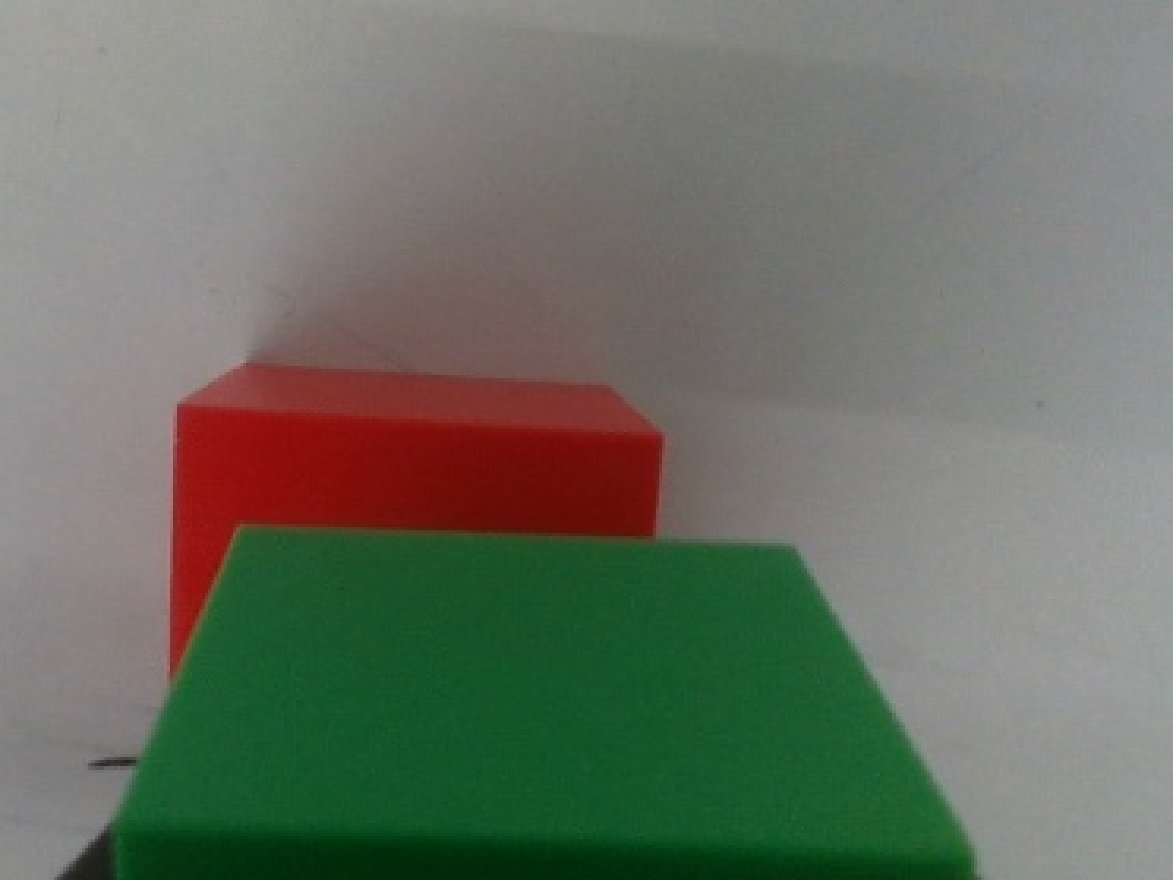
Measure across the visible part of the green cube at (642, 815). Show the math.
True size: about 5.5 cm
Edges: (121, 815), (950, 815)
Size in the image = 950 - 121 = 829 px
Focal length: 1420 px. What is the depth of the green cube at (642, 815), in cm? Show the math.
Depth = focal length * true size / size in the image = 1420 * 5.5 / 829 = 9.4 cm
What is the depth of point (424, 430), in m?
0.156
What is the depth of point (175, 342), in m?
0.195
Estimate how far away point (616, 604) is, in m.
0.127
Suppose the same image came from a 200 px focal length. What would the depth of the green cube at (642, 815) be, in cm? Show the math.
Depth = focal length * true size / size in the image = 200 * 5.5 / 829 = 1.3 cm
